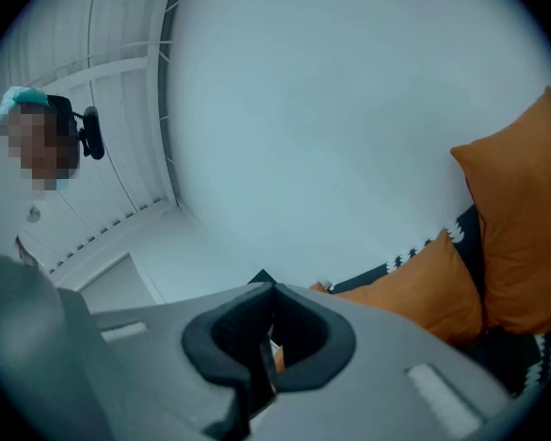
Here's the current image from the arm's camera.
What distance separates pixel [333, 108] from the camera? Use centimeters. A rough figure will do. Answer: Somewhere near 39cm.
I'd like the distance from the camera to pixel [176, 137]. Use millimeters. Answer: Roughly 1215mm from the viewpoint.
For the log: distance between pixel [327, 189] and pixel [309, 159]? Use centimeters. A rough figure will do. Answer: My estimate is 15cm.
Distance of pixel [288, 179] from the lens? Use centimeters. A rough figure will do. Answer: It's roughly 66cm from the lens.
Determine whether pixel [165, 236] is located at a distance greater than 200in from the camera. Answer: No
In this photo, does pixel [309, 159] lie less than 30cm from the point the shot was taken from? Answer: No
